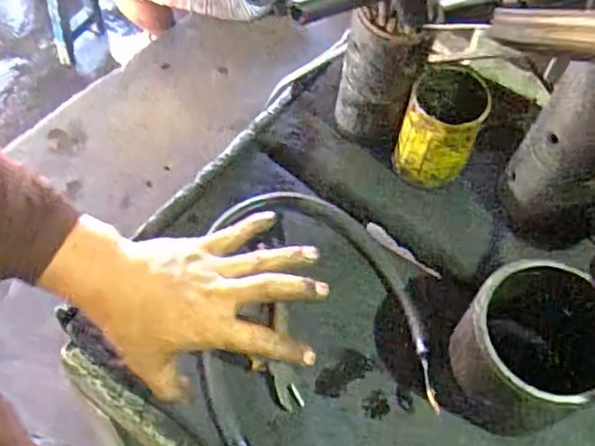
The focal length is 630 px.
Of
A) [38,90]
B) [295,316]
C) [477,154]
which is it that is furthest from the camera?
[38,90]

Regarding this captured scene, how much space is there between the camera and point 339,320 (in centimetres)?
60.2

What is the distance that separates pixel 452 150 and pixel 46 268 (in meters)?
0.38

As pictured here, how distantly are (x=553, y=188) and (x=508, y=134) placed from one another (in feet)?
0.50

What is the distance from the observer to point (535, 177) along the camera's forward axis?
0.61 meters

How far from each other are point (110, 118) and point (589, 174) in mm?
1227

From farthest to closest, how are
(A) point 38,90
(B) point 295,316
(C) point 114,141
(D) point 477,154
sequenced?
1. (A) point 38,90
2. (C) point 114,141
3. (D) point 477,154
4. (B) point 295,316

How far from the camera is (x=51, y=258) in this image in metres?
0.45

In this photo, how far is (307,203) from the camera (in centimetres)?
63.4

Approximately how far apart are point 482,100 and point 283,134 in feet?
0.70

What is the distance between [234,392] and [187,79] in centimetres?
126.9

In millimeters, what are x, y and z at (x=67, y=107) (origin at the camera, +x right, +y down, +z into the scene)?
(-577, -289, 1555)

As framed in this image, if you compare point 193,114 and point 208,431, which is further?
point 193,114

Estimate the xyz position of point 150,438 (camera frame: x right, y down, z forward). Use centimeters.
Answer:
(-13.1, 19.1, 56.7)

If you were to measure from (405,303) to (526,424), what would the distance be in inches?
5.73

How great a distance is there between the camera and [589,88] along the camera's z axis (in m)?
0.50

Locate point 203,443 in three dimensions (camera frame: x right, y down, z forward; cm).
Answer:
(-8.1, 19.0, 54.8)

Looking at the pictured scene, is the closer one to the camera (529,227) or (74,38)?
(529,227)

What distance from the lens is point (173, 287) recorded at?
18.51 inches

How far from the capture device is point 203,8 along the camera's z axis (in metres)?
1.59

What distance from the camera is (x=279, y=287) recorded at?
0.48 m

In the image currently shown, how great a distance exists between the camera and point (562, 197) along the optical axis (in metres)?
0.61

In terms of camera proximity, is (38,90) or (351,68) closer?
(351,68)
